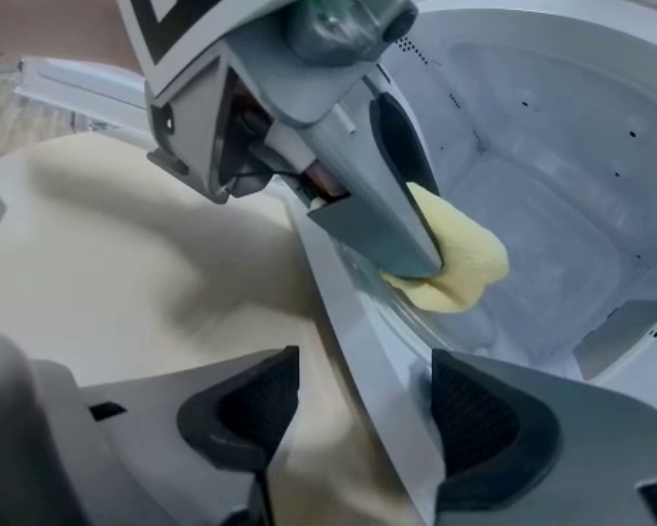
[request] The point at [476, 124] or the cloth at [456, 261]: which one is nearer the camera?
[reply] The cloth at [456, 261] is closest.
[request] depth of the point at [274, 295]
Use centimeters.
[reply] 15.2 centimeters from the camera.
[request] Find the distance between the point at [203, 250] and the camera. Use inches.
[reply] 5.7 inches from the camera.
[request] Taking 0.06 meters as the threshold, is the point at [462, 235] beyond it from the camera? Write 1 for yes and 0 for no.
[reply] 1
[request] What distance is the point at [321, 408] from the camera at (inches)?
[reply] I'd say 4.3 inches.
